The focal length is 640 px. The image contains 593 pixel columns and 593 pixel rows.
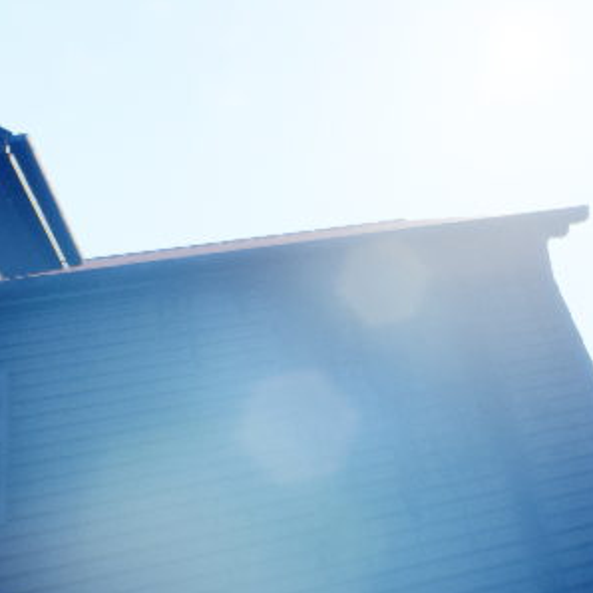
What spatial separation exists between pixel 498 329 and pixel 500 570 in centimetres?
263

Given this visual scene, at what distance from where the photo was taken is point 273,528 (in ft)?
19.1

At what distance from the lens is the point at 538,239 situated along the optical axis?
24.2ft

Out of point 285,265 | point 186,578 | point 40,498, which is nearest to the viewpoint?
point 186,578

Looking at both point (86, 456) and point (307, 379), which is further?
point (307, 379)

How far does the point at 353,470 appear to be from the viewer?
6.13 metres

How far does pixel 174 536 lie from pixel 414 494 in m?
2.30

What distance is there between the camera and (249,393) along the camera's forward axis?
259 inches

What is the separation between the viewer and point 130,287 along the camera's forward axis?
279 inches

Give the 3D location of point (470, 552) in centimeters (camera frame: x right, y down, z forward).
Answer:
(165, 242, 569)

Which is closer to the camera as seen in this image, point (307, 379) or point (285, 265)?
point (307, 379)

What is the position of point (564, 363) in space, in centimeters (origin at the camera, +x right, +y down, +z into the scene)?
(300, 76, 682)

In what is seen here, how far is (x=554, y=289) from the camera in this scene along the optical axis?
23.7ft

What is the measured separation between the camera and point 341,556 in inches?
224

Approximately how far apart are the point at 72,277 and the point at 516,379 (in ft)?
15.8

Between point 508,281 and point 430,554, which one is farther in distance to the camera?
point 508,281

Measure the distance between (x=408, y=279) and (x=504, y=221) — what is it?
1306 millimetres

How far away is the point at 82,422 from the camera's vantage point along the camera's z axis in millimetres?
6385

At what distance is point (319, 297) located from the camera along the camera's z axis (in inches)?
285

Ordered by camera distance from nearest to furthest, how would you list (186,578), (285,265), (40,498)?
(186,578), (40,498), (285,265)

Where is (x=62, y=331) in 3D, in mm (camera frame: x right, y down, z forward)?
(-2436, 408, 6956)

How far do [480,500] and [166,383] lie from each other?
3.38 metres

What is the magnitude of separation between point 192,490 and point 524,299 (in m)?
4.28
